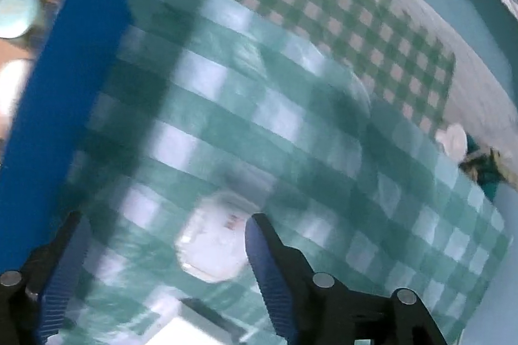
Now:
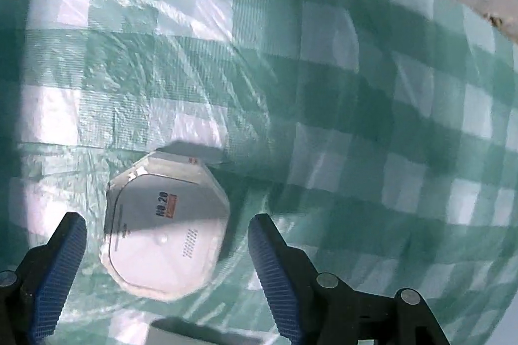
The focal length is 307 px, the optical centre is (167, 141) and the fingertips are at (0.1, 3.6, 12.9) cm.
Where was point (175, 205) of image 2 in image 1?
[237, 223]
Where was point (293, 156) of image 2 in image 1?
[303, 216]
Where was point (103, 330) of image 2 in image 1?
[141, 299]
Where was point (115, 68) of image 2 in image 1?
[222, 133]
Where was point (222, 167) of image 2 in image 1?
[264, 210]
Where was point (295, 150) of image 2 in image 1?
[305, 213]
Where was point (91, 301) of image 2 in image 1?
[145, 275]
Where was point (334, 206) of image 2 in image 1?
[318, 253]
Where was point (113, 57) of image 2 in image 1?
[222, 126]
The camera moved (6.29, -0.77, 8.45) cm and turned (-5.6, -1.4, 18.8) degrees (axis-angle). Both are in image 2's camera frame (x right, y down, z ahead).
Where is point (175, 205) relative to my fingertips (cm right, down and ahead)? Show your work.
In image 1: (237, 223)
Lens distortion: too large to triangulate
Depth by eye ≈ 12.3 cm
Right of the camera = (x - centre x) * depth / focal length = (175 - 167) * 12.3 / 307 = 0.3 cm
Down from the camera = (y - centre y) * depth / focal length = (205 - 141) * 12.3 / 307 = 2.6 cm
From the fingertips = (right, down, depth) - fingertips = (0.3, 2.6, 12.3) - (0.1, 3.6, 12.9) = (0.2, -1.0, -0.6) cm
Would the fingertips close on that exact spot? maybe
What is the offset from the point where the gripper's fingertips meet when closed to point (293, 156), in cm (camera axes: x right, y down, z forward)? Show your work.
In image 1: (303, 216)
Lens distortion: too large to triangulate
Depth by eye ≈ 13.6 cm
Right of the camera ≈ 5.9 cm
Down from the camera ≈ 0.7 cm
From the fingertips = (right, down, depth) - fingertips = (5.9, 0.7, 13.6) - (0.1, 3.6, 12.9) = (5.8, -2.9, 0.7) cm
Would the fingertips close on that exact spot? no
